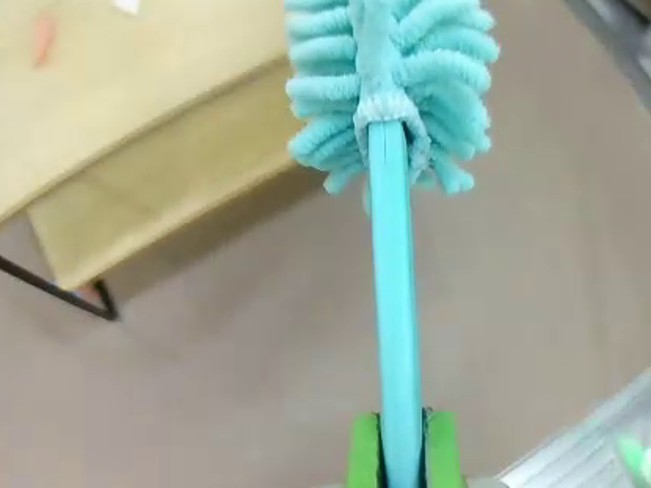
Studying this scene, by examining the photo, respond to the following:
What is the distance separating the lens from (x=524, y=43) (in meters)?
0.785

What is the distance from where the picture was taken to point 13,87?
35.9 cm

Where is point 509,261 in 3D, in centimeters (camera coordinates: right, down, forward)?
(23.0, 2.0, 69.2)

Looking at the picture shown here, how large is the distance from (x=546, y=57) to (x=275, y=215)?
46.7 centimetres

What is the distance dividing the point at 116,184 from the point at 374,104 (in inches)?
17.96

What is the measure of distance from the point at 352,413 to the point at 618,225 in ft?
1.447

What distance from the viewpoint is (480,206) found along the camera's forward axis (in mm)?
710

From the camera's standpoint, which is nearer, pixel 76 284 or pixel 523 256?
pixel 76 284

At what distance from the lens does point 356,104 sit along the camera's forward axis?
0.145 m

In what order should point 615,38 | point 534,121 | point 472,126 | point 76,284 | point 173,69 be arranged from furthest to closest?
point 615,38 → point 534,121 → point 76,284 → point 173,69 → point 472,126

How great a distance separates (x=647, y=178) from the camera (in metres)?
0.735

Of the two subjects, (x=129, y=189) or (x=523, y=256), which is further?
(x=523, y=256)

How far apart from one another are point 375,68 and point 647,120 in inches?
31.59

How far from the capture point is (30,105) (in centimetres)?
35.5

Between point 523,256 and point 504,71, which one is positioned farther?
point 504,71

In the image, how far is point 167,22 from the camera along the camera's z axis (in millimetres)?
373

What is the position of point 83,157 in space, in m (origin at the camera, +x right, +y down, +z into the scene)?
(-0.157, -0.057, 0.346)

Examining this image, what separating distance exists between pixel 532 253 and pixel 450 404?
0.219 m

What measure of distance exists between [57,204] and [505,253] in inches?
20.65

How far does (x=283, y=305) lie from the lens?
669 mm

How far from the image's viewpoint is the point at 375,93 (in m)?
0.133

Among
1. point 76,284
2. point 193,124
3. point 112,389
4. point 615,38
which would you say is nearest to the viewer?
point 76,284

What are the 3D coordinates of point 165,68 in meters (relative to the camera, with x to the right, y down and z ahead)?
(-0.108, -0.119, 0.364)
